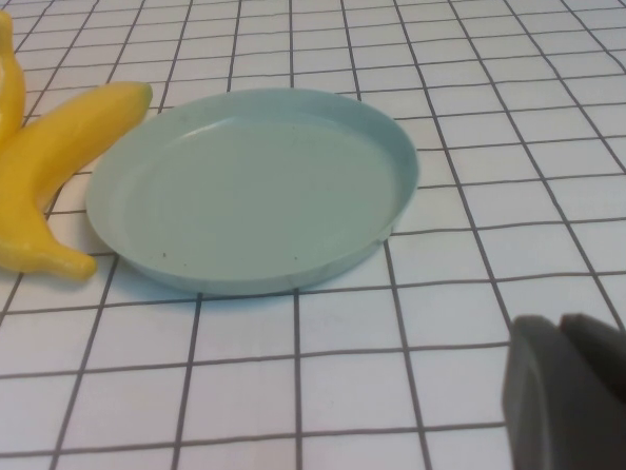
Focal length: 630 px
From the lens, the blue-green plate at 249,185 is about 0.376 m away.
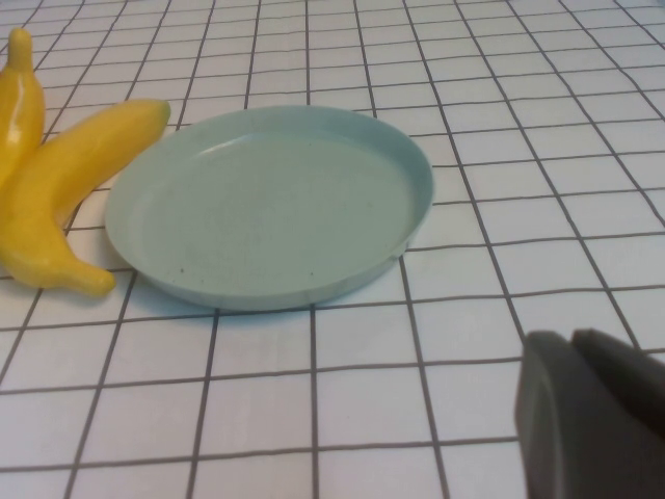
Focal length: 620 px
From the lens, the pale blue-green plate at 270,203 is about 0.374 m away.
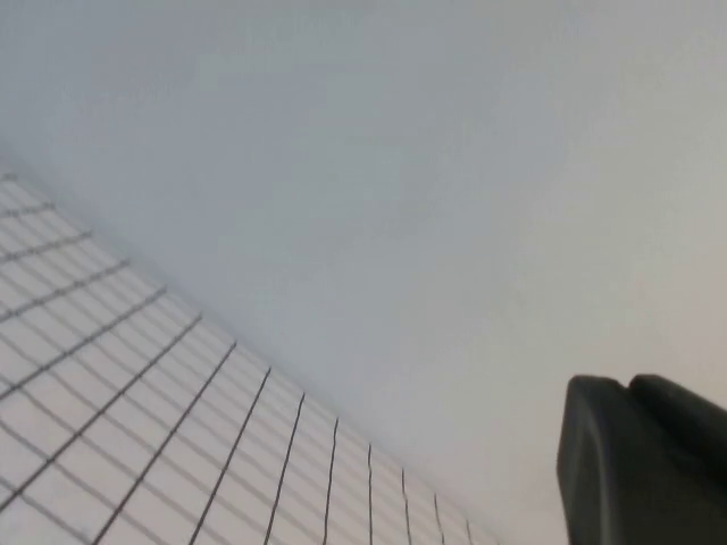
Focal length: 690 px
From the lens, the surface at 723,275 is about 0.692 m away.
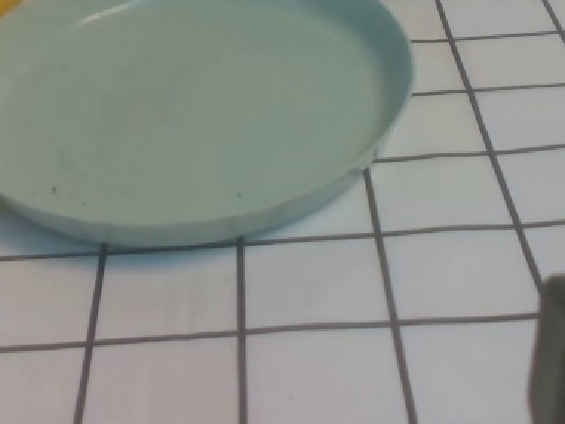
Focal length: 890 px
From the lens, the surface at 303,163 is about 0.338 m away.
